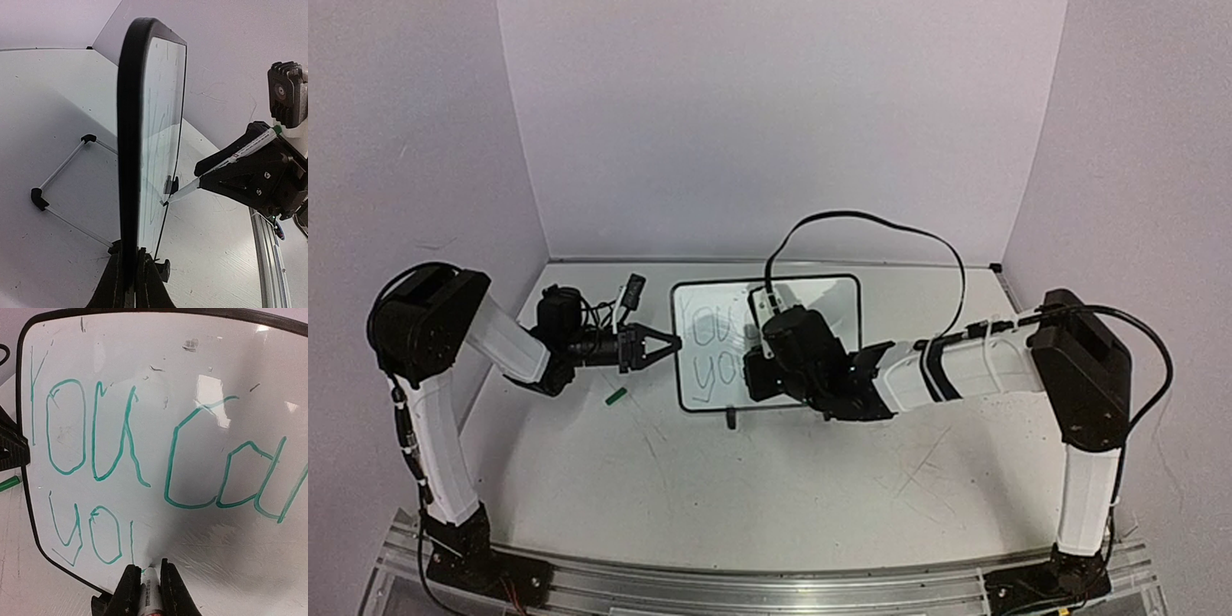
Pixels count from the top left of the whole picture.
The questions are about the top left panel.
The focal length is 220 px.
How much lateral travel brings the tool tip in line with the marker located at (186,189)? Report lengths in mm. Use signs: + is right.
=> +50
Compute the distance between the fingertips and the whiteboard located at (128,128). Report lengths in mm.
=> 69
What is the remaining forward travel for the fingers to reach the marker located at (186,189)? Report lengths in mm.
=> 102
